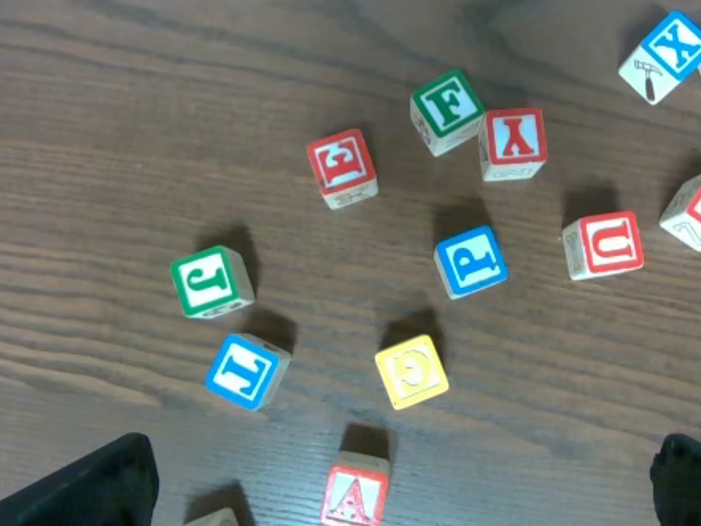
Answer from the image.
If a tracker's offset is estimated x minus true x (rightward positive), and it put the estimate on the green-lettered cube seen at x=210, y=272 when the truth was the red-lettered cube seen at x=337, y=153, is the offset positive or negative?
negative

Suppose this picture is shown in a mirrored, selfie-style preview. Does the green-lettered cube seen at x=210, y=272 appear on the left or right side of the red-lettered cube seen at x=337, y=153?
right

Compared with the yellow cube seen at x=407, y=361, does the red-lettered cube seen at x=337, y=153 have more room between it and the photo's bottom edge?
yes

